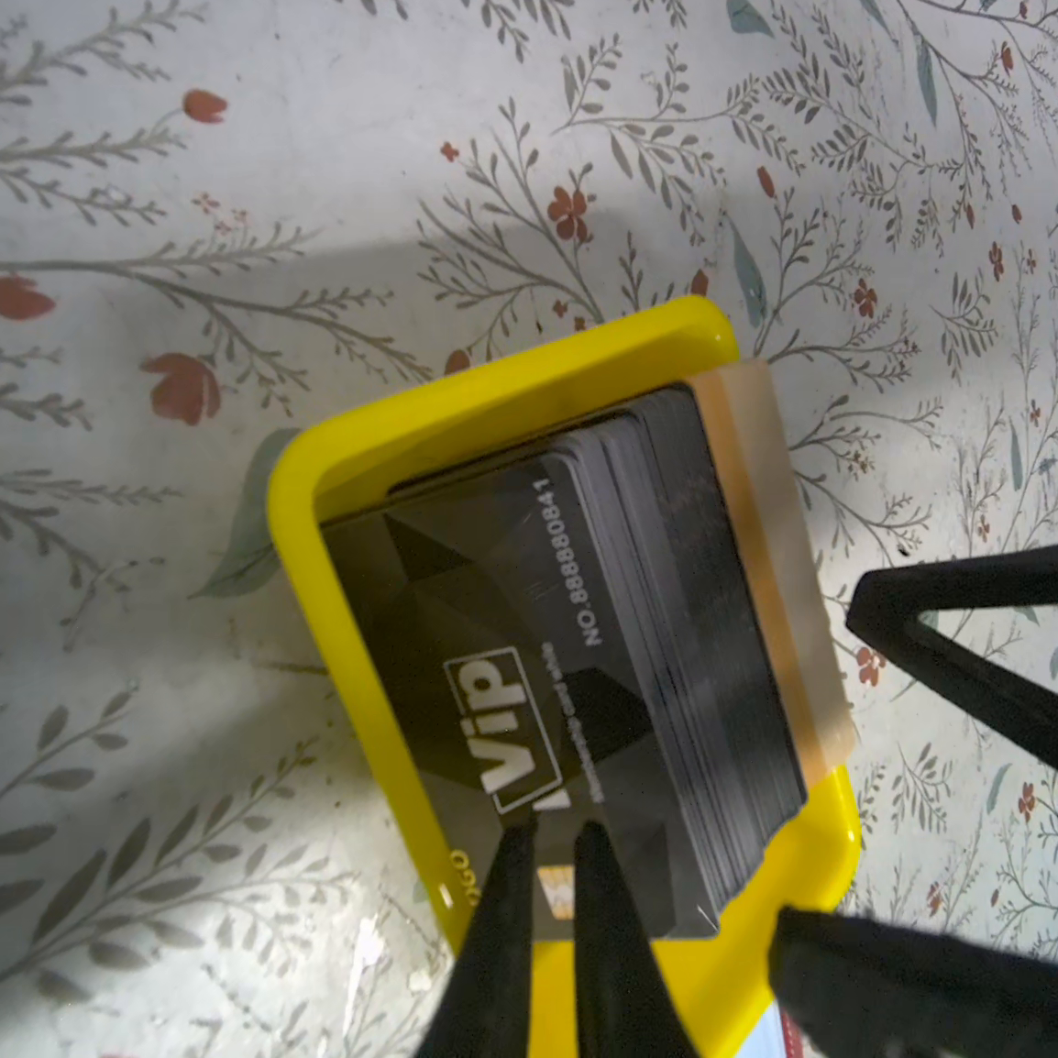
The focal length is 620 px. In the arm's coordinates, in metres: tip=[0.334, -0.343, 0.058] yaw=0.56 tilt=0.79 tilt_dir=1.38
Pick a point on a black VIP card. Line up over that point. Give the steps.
Black VIP card: pixel (489, 625)
Going straight down, the gripper lands at: (466, 811)
Gap right in the picture ~ -0.002 m
Gap up in the picture ~ 0.033 m
Picture right, in the arm's axes = (cos(yaw), sin(yaw)) = (cos(0.56), sin(0.56)) = (0.847, 0.531)
Picture up, in the arm's axes = (-sin(yaw), cos(yaw)) = (-0.531, 0.847)
Move = gap right * picture right + gap up * picture up = -0.002 * (0.847, 0.531) + 0.033 * (-0.531, 0.847) = (-0.019, 0.027) m
Target = tip + move = (0.334, -0.343) + (-0.019, 0.027) = (0.315, -0.316) m
Length of the move = sqrt((-0.019)**2 + 0.027**2) = 0.033 m
Lined up to begin with (within 0.02 m)? 0.033 >= 0.02, so no
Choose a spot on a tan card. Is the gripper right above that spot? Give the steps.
Tan card: pixel (785, 568)
Going straight down, the gripper lands at: (466, 811)
Gap right in the picture ~ 0.057 m
Gap up in the picture ~ 0.041 m
Picture right, in the arm's axes = (cos(yaw), sin(yaw)) = (cos(0.56), sin(0.56)) = (0.847, 0.531)
Picture up, in the arm's axes = (-sin(yaw), cos(yaw)) = (-0.531, 0.847)
Move = gap right * picture right + gap up * picture up = 0.057 * (0.847, 0.531) + 0.041 * (-0.531, 0.847) = (0.027, 0.065) m
Target = tip + move = (0.334, -0.343) + (0.027, 0.065) = (0.361, -0.278) m
Length of the move = sqrt(0.027**2 + 0.065**2) = 0.070 m
Lined up (within 0.02 m)? 0.070 >= 0.02, so no
